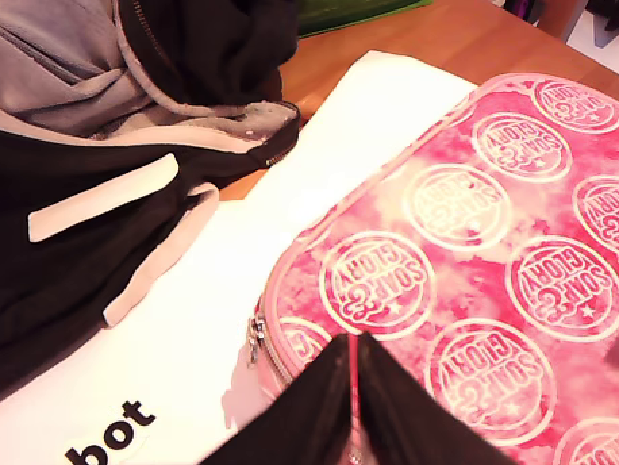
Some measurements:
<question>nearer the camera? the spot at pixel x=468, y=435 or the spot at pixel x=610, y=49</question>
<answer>the spot at pixel x=468, y=435</answer>
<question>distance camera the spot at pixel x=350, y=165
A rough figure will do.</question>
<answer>roughly 46 centimeters</answer>
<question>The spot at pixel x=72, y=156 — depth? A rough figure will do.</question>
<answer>roughly 41 centimeters</answer>
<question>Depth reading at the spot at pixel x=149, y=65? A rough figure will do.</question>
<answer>roughly 42 centimeters</answer>
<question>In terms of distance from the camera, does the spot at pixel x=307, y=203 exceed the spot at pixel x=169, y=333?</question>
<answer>yep</answer>
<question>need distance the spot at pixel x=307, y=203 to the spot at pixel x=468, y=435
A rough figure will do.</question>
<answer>roughly 35 centimeters</answer>
